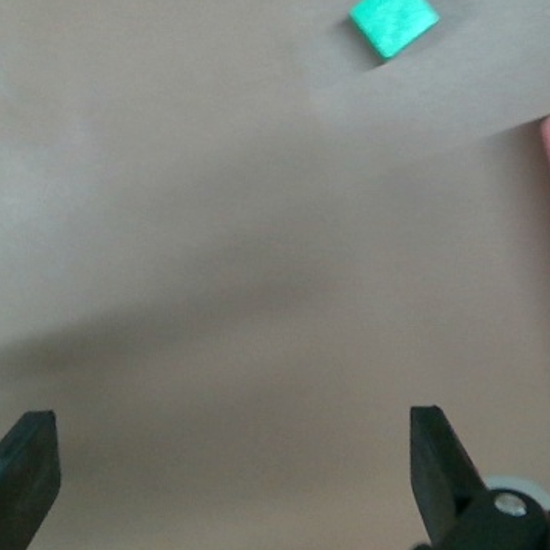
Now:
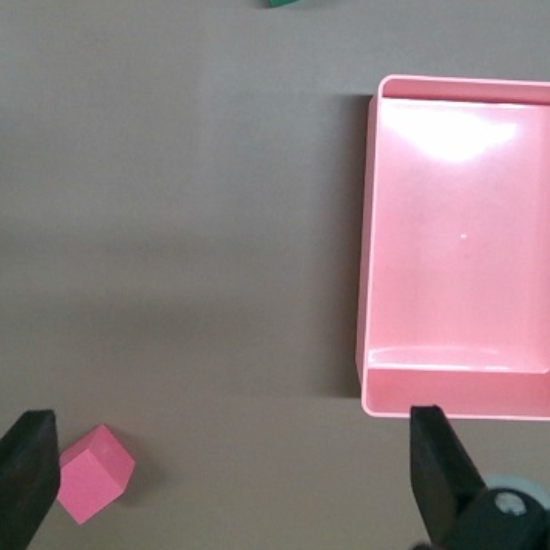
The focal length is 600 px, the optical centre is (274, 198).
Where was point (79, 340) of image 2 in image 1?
[306, 491]
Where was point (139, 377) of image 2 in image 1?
[384, 511]
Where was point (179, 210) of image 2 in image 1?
[363, 325]
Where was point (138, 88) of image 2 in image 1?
[268, 211]
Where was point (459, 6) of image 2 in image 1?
out of view
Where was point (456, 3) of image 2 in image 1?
out of view
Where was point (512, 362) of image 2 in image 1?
out of view
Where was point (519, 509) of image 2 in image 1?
on the gripper
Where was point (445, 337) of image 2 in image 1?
out of view
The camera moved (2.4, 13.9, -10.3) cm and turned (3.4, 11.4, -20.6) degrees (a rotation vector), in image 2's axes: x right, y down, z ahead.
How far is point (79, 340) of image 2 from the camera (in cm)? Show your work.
In image 1: (306, 491)
Lens distortion: small
Without the rotation = (306, 491) rotated by (-3.4, -11.4, 20.6) degrees = (69, 515)
Disparity in y = 515 − 340 = 175 px
Pixels from centre = 515 − 198 = 317 px
Depth = (focal length × move down − pixels from centre × move ahead) / disparity = (600 × 13.9 − 317 × (-10.3)) / 175 = (8340 − (-3265.1)) / 175 = 11605.1 / 175 = 66.3 cm
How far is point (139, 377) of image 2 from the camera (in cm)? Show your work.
In image 1: (384, 511)
Lens distortion: small
Without the rotation = (384, 511) rotated by (-3.4, -11.4, 20.6) degrees = (140, 556)
Disparity in y = 556 − 377 = 179 px
Pixels from centre = 556 − 198 = 358 px
Depth = (focal length × move down − pixels from centre × move ahead) / disparity = (600 × 13.9 − 358 × (-10.3)) / 179 = (8340 − (-3687.4)) / 179 = 12027.4 / 179 = 67.2 cm
